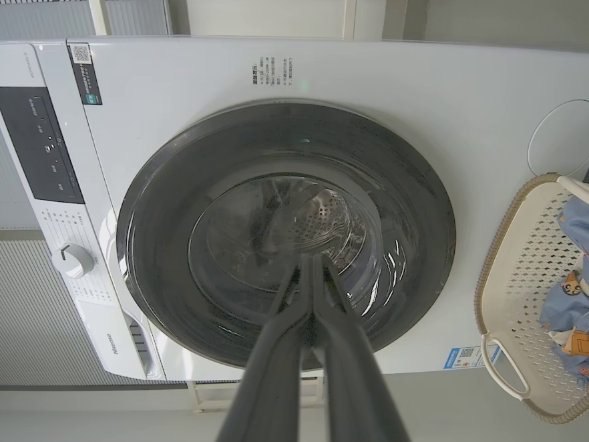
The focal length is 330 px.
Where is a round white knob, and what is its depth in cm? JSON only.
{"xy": [72, 259], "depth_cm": 44.7}
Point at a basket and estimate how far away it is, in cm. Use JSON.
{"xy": [532, 257], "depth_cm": 49.0}
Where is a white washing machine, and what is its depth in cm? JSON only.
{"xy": [220, 154], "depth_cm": 36.2}
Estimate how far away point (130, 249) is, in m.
0.42
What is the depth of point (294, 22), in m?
1.07
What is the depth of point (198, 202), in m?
0.41
